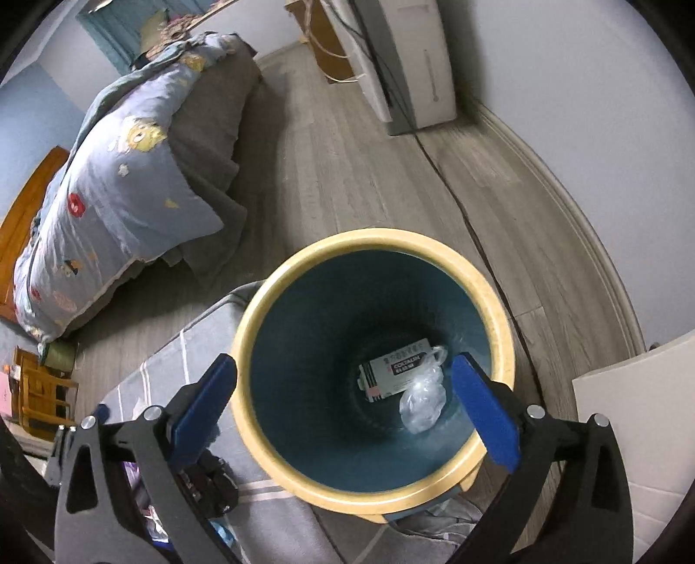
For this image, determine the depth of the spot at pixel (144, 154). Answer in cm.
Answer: 35.7 centimeters
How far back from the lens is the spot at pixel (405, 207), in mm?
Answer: 581 millimeters
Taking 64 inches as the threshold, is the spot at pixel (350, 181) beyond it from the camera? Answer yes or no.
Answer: no
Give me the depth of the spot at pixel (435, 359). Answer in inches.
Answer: 15.6 inches
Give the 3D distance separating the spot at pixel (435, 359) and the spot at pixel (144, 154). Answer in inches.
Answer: 25.2 inches
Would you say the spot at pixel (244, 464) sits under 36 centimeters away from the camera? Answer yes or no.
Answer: yes
